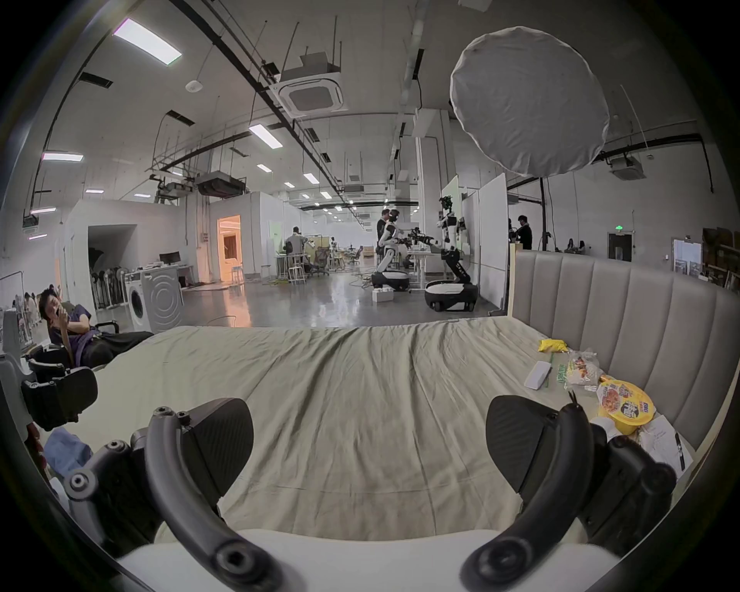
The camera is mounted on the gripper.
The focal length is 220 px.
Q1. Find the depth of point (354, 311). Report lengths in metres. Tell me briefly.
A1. Roughly 3.14 metres from the viewpoint.

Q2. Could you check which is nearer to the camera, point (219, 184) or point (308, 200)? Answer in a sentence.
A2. The closer one is point (219, 184).

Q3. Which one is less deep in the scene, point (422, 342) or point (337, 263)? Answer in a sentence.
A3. Point (422, 342) is the nearer one.

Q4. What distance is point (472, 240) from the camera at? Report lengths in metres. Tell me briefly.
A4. 3.48 metres, roughly.

